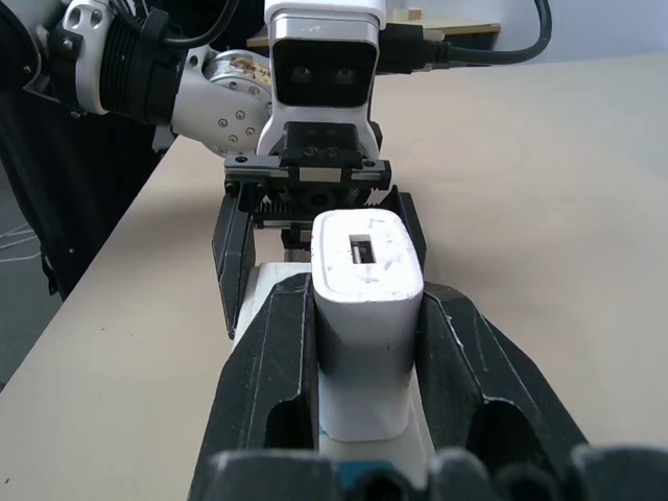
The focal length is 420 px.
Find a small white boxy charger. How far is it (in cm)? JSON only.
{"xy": [367, 312], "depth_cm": 8.1}
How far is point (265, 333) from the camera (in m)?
0.070
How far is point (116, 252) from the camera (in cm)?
27.4
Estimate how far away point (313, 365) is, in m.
0.072
